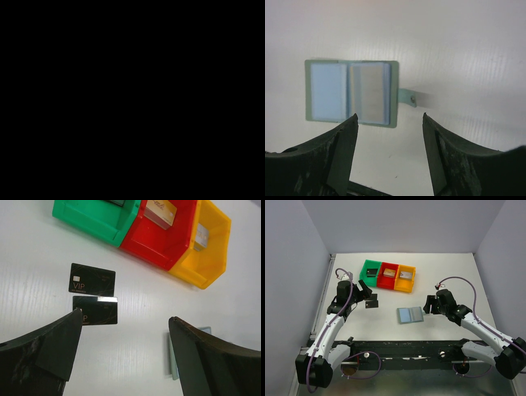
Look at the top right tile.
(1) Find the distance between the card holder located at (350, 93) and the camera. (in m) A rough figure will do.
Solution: 0.26 meters
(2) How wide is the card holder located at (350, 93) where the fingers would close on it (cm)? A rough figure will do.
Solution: 10 centimeters
